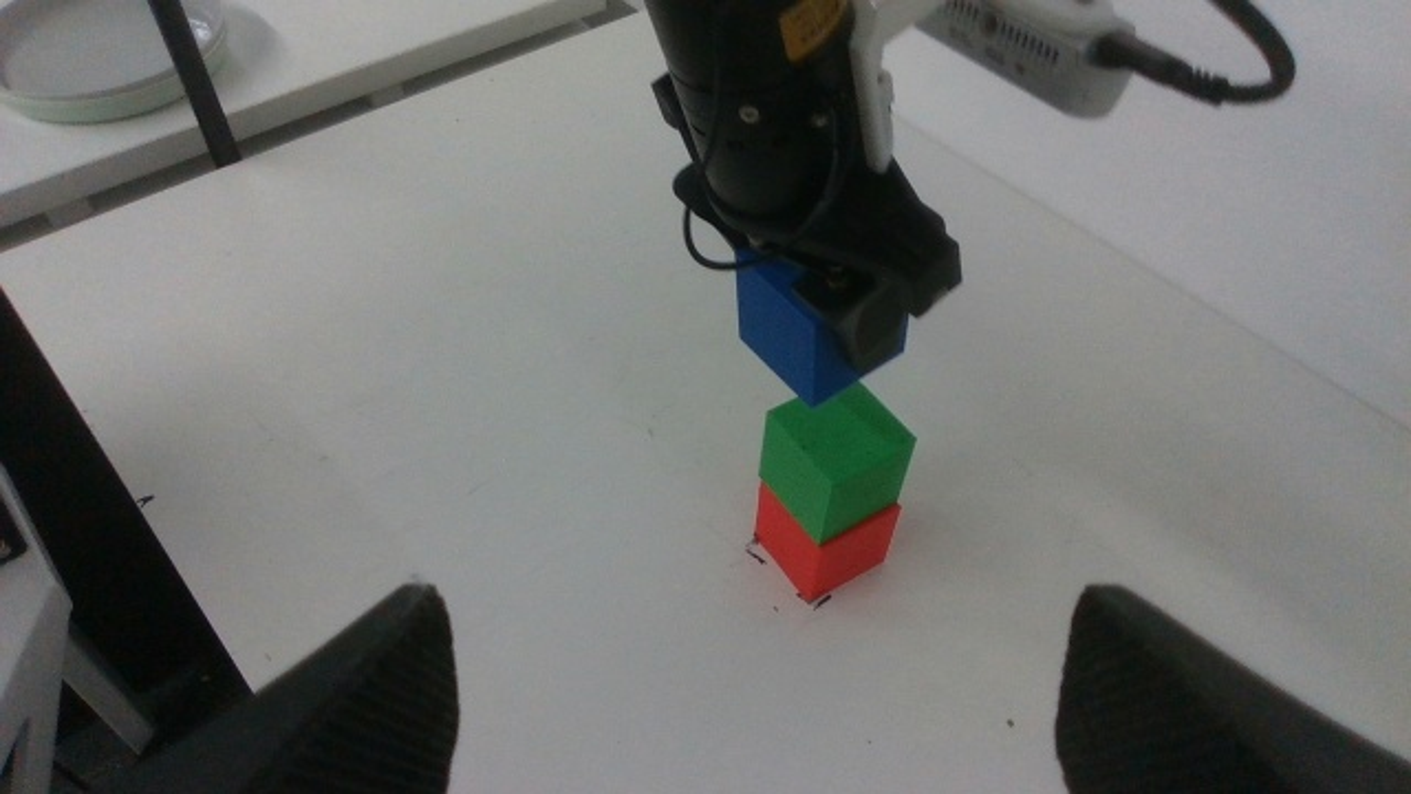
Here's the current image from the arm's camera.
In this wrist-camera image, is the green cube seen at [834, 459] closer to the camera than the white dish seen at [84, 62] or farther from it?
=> Closer
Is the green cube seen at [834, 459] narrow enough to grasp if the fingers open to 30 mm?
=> No
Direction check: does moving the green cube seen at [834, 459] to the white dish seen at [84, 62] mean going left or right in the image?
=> Left
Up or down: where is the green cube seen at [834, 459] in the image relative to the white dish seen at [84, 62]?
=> Down
